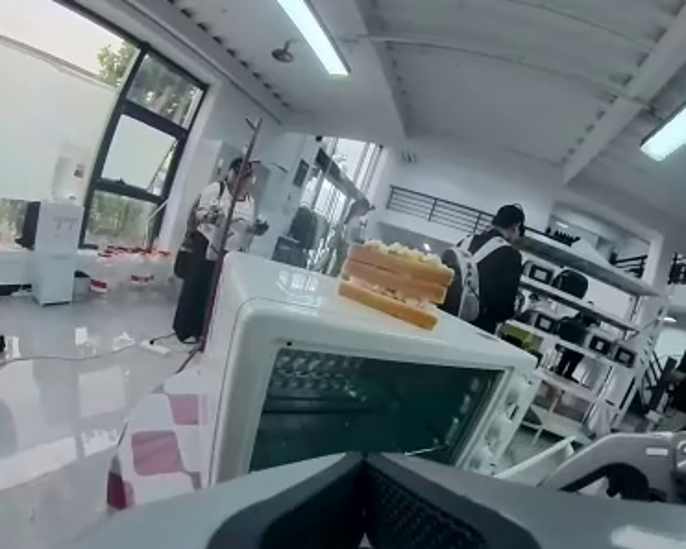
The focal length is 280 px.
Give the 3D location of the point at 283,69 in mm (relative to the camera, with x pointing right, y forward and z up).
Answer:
(-671, 2834, 2323)

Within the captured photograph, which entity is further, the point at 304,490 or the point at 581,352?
the point at 581,352

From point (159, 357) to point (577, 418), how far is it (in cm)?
405.5

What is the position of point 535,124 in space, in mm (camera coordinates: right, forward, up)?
(1833, 2279, 1528)

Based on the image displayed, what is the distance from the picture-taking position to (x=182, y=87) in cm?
270.7

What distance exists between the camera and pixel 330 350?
196 millimetres

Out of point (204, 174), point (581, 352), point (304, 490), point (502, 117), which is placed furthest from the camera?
point (204, 174)

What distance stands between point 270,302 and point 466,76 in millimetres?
2852

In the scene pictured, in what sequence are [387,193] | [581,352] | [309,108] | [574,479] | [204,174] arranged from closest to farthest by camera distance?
[574,479], [581,352], [204,174], [309,108], [387,193]

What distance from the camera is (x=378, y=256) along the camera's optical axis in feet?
0.93

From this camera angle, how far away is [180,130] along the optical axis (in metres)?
2.89

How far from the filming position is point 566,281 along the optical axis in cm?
225.2

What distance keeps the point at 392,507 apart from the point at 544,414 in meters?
2.42

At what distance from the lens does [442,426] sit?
0.38 metres

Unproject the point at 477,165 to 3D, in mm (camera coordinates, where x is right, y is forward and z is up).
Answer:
(1587, 3094, 1345)

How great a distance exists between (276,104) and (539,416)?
15.144ft

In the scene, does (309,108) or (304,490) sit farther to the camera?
(309,108)

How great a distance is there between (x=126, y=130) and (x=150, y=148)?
349 millimetres

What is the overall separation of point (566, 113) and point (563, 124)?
18.5cm

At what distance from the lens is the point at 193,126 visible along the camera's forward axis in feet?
9.71

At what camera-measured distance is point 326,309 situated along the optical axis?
0.708 ft

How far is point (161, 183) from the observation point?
9.691ft
